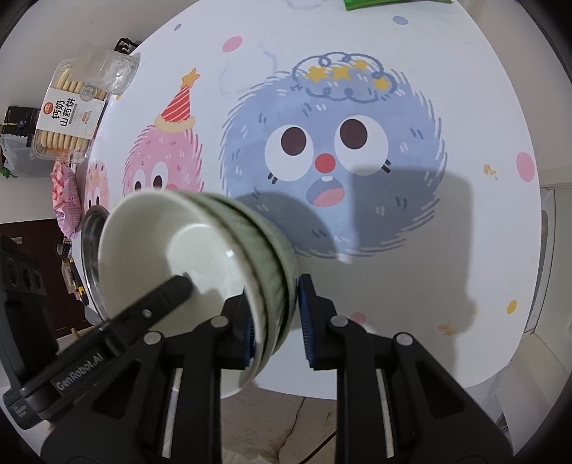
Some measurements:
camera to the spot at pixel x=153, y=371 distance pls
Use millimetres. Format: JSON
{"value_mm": 48}
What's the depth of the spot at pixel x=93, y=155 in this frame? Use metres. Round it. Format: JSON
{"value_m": 0.31}
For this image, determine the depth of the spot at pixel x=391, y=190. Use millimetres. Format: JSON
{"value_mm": 136}
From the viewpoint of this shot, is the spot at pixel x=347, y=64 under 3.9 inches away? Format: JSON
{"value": false}
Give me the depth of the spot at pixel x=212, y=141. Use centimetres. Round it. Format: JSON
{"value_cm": 19}
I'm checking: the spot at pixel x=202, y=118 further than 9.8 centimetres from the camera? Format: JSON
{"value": true}
